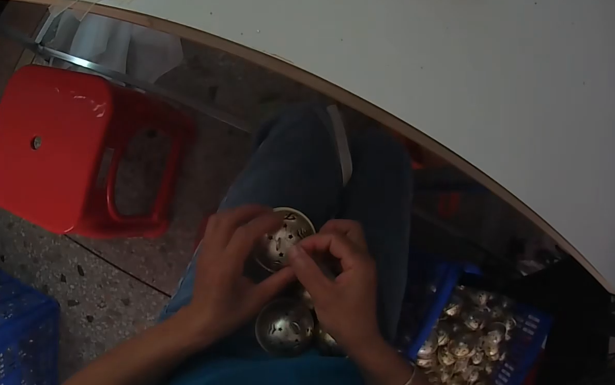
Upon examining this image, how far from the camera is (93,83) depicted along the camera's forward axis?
15.77 inches

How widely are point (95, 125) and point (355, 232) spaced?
41.3cm

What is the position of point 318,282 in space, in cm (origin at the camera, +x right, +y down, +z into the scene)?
(1.0, 7.0, 24.2)

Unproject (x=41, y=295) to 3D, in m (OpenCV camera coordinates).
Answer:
(-0.876, 0.346, 0.746)

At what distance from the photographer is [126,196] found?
837 mm

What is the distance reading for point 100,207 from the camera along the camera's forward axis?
459 millimetres

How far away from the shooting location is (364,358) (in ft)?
0.769

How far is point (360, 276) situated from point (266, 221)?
0.291ft

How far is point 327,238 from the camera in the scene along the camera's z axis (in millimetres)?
260

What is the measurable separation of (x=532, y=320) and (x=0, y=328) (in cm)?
151.4

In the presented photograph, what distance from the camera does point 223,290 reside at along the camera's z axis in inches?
9.35

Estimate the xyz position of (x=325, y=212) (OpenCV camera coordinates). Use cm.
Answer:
(2.0, 2.2, 34.4)

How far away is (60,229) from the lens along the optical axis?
1.367 feet

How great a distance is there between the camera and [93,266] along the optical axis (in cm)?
79.3

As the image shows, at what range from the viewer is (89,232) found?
45.8cm

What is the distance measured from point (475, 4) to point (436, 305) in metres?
0.540
